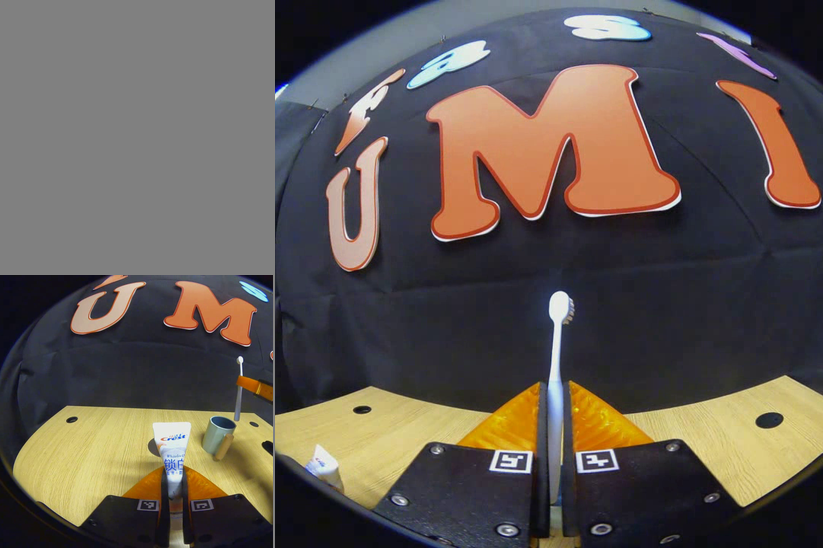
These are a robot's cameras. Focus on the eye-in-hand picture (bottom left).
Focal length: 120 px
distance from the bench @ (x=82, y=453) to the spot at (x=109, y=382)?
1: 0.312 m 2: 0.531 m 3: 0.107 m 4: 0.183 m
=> 1
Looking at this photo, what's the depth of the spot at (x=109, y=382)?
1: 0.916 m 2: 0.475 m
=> 2
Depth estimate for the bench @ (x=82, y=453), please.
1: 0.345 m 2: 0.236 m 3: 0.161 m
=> 1
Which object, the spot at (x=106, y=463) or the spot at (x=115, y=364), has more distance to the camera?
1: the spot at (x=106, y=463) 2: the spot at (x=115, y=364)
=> 2
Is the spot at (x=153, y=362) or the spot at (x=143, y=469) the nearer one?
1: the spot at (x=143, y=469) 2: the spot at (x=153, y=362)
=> 1
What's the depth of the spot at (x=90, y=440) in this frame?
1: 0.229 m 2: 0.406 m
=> 2
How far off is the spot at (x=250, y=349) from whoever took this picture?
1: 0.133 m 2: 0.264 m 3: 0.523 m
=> 2
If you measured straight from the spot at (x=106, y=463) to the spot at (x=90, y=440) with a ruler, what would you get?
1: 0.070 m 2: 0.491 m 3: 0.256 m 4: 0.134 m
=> 4
